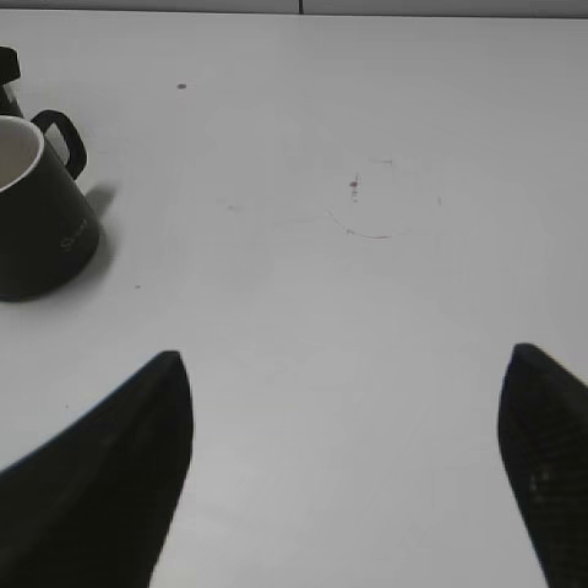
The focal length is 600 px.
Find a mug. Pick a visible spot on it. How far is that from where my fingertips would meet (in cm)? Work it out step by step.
Where the fingertips would meet: pixel (349, 397), depth ≈ 12.1 cm
Mug: pixel (22, 208), depth ≈ 35.0 cm
Forward = object depth - fingertip depth = 35.0 - 12.1 = 22.9 cm
Right of the fingertips ≈ -19.1 cm
Down from the fingertips ≈ -6.2 cm
Distance = sqrt(forward^2 + right^2 + down^2) = sqrt(22.9^2 + (-19.1)^2 + (-6.2)^2) = 30.5 cm
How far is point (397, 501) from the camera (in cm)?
31.8
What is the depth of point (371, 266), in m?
0.417
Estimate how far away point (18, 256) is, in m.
0.369
